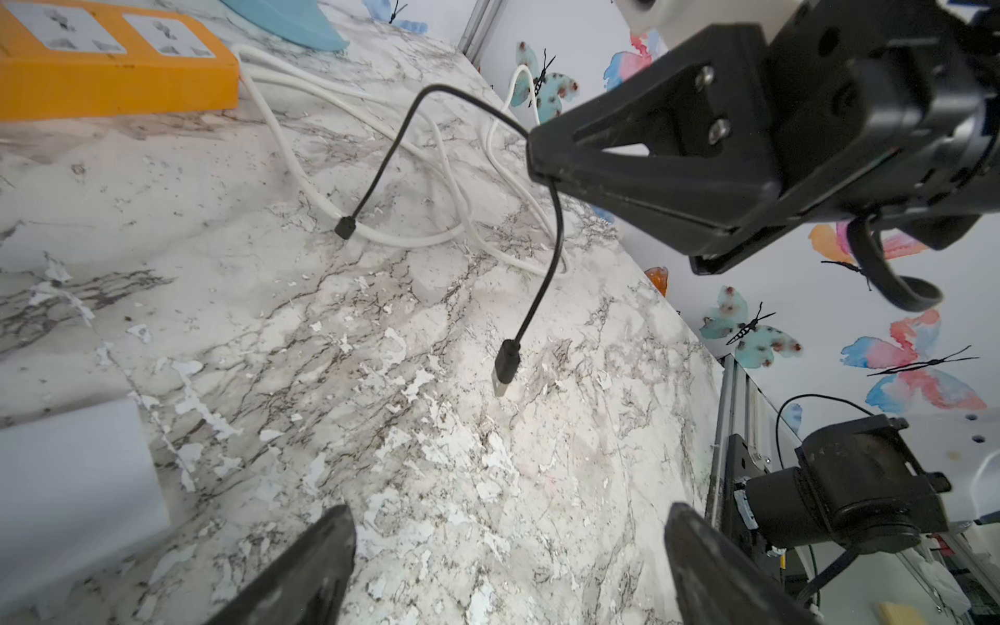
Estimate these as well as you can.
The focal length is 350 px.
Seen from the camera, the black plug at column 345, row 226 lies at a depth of 261mm.
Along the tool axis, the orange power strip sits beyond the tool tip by 168mm.
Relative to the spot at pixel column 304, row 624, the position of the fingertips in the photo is higher.
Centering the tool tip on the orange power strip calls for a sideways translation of 225mm to the left.
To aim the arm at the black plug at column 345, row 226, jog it 118mm to the left and 27mm up.
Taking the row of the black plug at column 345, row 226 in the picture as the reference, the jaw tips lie below it.
